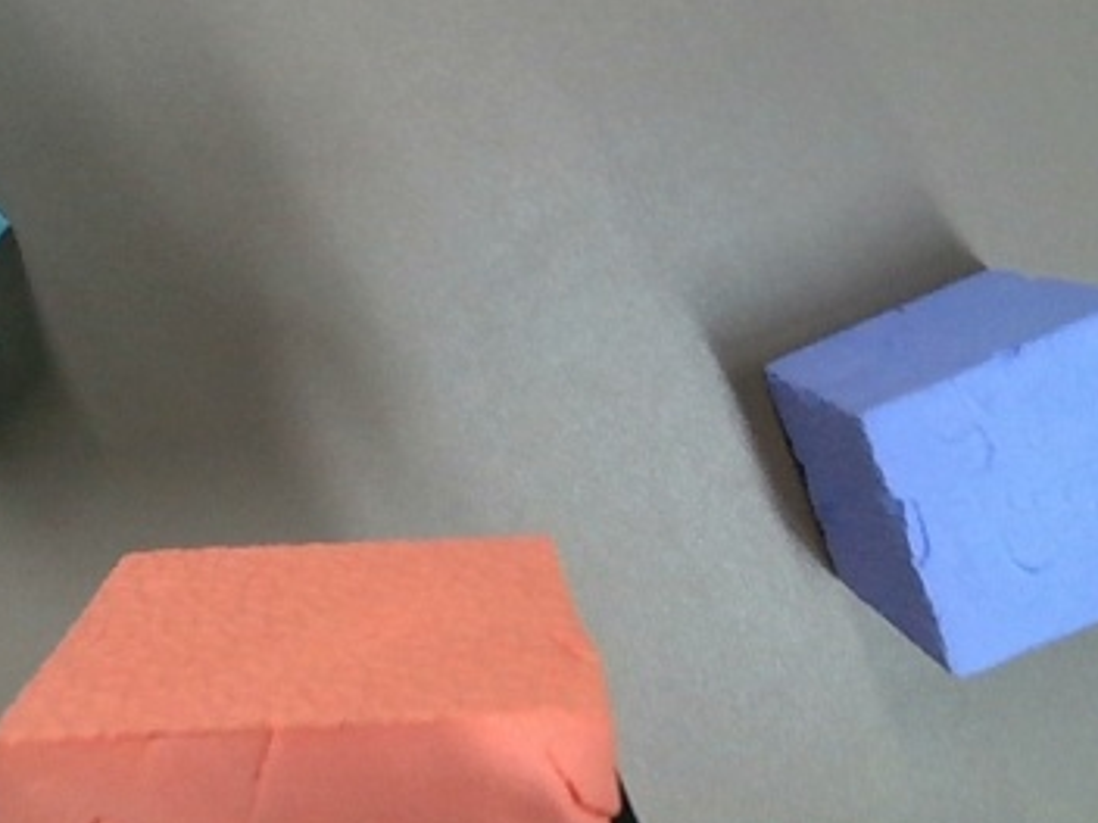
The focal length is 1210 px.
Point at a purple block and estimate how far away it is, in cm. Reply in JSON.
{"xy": [987, 434], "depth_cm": 23.0}
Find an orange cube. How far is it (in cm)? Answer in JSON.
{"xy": [301, 787], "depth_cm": 10.8}
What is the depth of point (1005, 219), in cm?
28.3
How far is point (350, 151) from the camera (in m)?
0.27
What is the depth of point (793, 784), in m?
0.29
